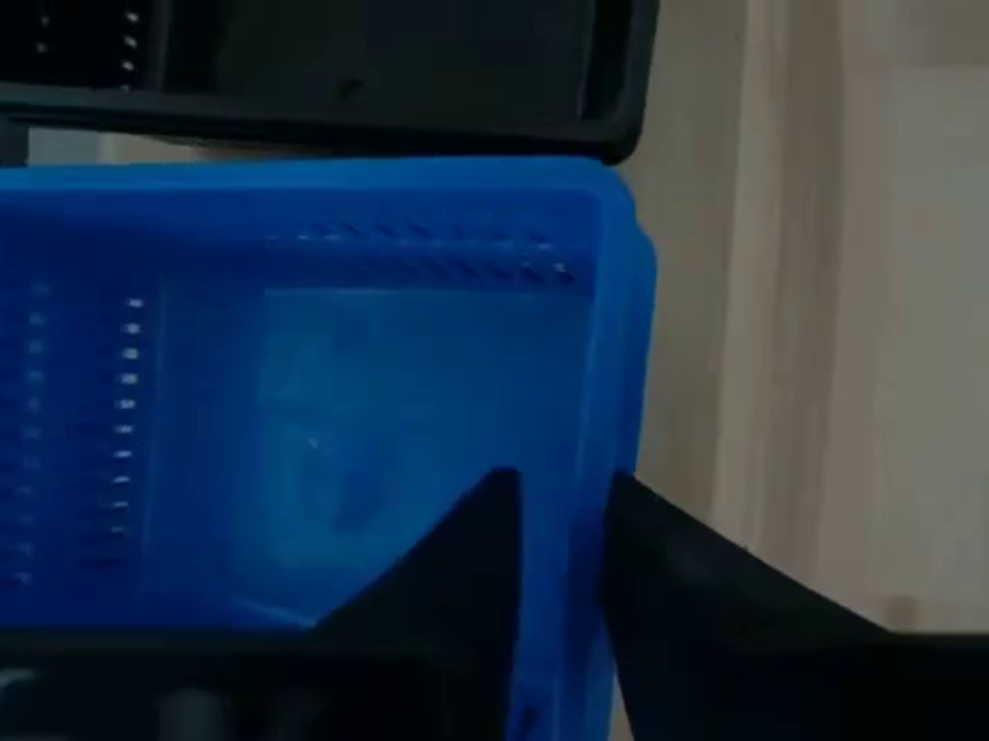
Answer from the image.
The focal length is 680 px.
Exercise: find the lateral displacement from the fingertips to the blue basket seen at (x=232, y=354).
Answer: left: 8.1 centimetres
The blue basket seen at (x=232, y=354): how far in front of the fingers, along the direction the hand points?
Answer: about 7.2 centimetres
